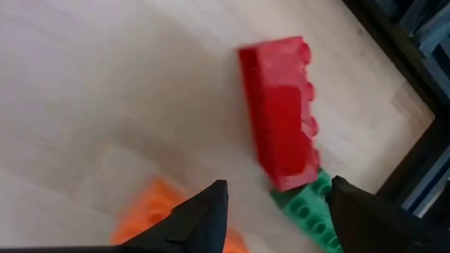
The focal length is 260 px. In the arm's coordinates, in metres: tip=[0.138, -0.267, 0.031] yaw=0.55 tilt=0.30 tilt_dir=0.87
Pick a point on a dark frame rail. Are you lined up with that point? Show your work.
Dark frame rail: pixel (399, 172)
Going straight down, the gripper lands at: (262, 172)
Gap right in the picture: about 0.100 m
Gap up in the picture: about -0.015 m
Picture right, in the arm's axes = (cos(yaw), sin(yaw)) = (cos(0.55), sin(0.55)) = (0.853, 0.523)
Picture up, in the arm's axes = (-sin(yaw), cos(yaw)) = (-0.523, 0.853)
Move = gap right * picture right + gap up * picture up = 0.100 * (0.853, 0.523) + (-0.015) * (-0.523, 0.853) = (0.093, 0.040) m
Target = tip + move = (0.138, -0.267) + (0.093, 0.040) = (0.231, -0.227) m
Length of the move = sqrt(0.093^2 + 0.040^2) = 0.101 m
Lined up (within 0.02 m)? 0.101 >= 0.02, so no
